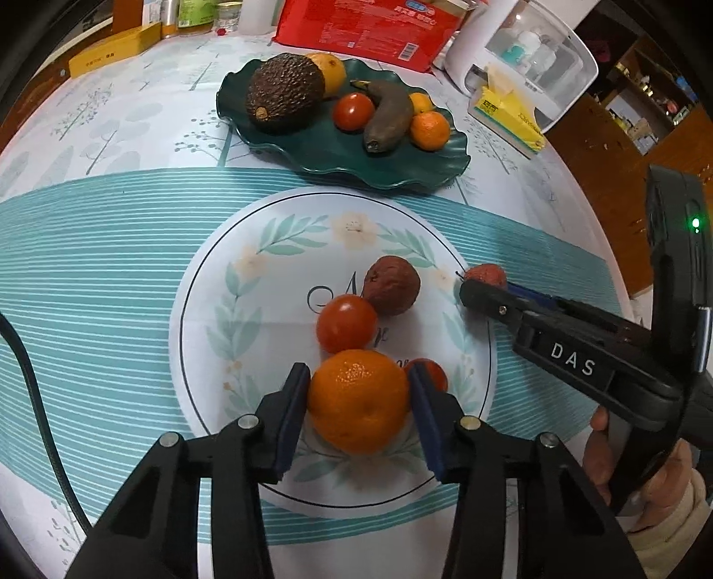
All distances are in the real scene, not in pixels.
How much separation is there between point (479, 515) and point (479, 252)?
20.1 centimetres

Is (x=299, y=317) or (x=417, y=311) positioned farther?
(x=417, y=311)

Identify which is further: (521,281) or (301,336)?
(521,281)

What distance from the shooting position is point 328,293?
152mm

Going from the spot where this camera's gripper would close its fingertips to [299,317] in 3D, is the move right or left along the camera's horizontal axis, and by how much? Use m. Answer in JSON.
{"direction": "left", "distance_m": 0.029}

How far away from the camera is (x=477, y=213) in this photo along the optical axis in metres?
0.228

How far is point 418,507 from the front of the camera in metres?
0.121

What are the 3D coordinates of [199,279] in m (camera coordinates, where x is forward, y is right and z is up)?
(0.130, -0.083, 0.012)

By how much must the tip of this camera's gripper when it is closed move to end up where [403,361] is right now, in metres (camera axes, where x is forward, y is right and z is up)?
(0.021, 0.028, 0.001)

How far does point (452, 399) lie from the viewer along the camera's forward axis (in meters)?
0.092

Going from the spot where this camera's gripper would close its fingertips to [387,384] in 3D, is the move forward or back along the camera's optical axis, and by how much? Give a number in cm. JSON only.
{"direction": "back", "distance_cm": 2.5}

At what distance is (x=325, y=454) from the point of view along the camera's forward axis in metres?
0.120

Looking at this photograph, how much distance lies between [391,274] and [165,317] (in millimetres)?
120

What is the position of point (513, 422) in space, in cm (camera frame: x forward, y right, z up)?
(16.1, 11.5, -8.7)

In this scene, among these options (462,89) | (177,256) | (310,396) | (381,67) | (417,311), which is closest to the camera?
(310,396)

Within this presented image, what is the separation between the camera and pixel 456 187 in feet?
0.760

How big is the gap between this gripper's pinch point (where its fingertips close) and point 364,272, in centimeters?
6.3

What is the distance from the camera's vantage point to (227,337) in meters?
0.125

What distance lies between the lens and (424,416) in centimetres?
8.9

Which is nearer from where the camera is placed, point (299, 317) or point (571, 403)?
point (299, 317)

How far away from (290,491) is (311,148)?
0.223 metres

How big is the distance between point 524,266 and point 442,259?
10.6cm

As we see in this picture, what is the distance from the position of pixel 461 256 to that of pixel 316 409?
0.510ft

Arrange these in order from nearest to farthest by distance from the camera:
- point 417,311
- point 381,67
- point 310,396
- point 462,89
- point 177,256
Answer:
1. point 310,396
2. point 177,256
3. point 417,311
4. point 381,67
5. point 462,89

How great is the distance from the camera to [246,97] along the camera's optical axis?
149 mm

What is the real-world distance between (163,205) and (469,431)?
19.8 cm

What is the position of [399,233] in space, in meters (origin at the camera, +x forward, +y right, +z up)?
(0.184, 0.031, 0.048)
